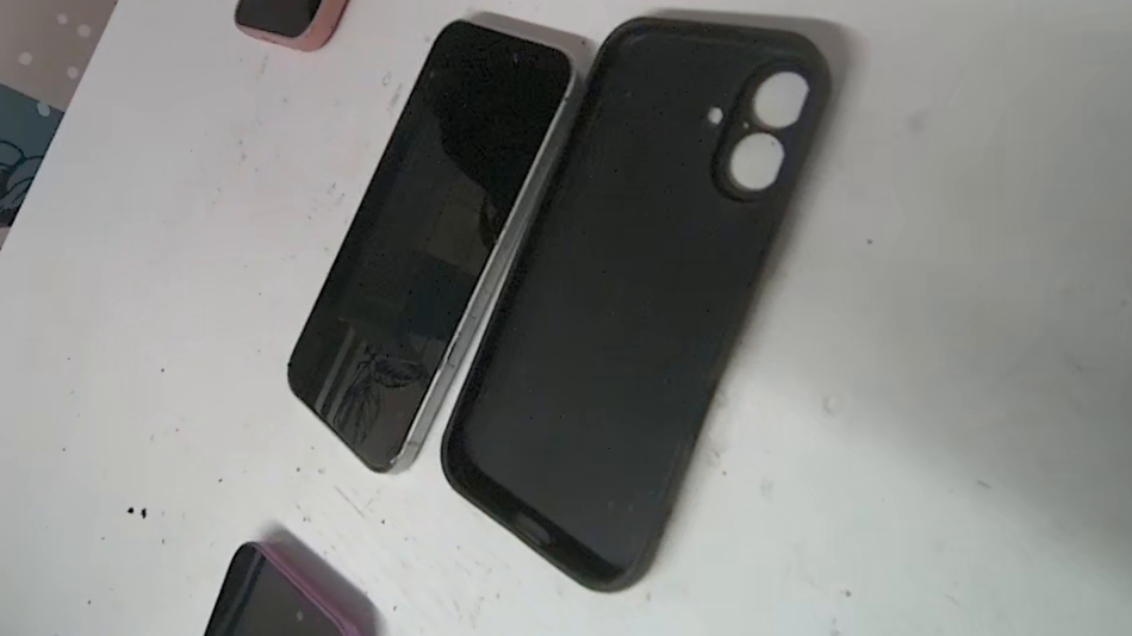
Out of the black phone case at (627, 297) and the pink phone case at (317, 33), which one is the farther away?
the pink phone case
